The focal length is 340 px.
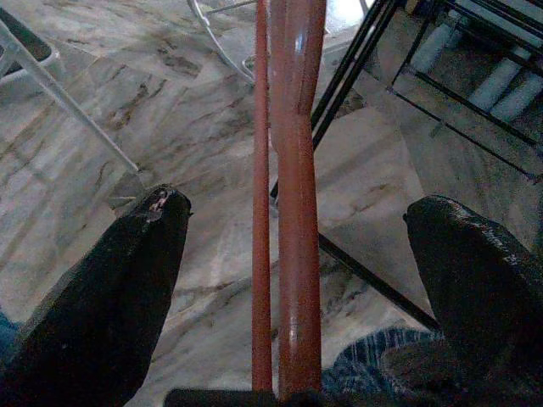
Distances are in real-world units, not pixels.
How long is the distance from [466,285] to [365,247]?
77.7cm

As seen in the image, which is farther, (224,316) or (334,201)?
(334,201)

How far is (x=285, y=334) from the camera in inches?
2.84

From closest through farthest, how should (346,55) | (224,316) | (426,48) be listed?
(346,55) < (224,316) < (426,48)

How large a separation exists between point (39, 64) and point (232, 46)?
678 mm

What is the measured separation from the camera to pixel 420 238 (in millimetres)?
98

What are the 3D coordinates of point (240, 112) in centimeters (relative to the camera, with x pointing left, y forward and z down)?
(9.2, 96.3, -24.7)

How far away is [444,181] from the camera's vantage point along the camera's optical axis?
0.95 m

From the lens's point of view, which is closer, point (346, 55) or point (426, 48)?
point (346, 55)

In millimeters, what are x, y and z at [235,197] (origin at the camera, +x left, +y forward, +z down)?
(92, 840, -5)

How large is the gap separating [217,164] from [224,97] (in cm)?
22.6

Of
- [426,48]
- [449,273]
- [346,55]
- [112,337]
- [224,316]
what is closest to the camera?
[112,337]

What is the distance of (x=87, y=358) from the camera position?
0.184ft

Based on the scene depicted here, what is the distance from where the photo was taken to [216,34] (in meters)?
1.09

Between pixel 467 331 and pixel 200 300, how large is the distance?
2.288ft

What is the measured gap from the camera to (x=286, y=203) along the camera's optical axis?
0.268ft

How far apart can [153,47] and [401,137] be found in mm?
789

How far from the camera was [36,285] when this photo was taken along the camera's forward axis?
2.273ft

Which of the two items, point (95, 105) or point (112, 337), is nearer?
point (112, 337)

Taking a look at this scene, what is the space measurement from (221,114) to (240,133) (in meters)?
0.08

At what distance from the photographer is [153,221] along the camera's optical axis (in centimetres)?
7.5

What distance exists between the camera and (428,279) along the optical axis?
9.3cm

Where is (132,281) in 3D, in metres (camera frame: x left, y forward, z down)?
(0.027, 0.066, 0.016)
